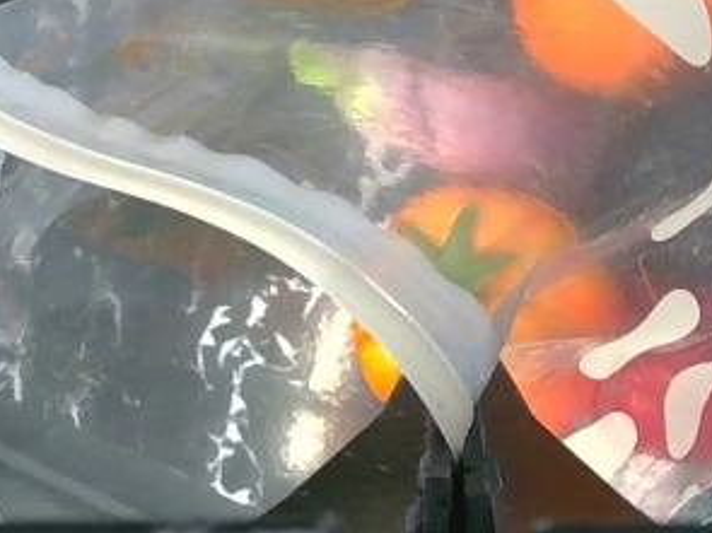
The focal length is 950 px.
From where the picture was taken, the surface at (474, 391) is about 0.116 m away.
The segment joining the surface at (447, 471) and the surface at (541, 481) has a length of 0.010 m.
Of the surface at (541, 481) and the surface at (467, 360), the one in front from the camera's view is the surface at (541, 481).
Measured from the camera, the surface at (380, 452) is 0.098 m away.
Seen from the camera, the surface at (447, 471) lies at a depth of 0.094 m.
